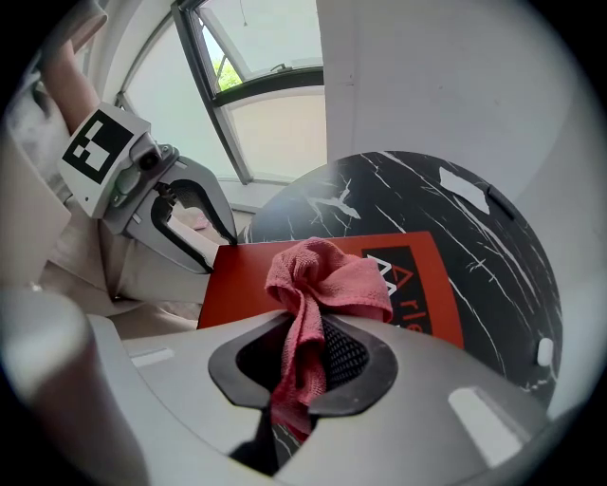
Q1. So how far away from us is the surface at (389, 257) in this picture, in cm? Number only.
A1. 12.6

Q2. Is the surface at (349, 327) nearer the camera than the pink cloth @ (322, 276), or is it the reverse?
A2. surface at (349, 327)

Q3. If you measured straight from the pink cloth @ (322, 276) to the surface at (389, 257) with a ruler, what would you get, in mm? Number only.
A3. 70

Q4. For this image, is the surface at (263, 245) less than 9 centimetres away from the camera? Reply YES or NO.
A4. NO.

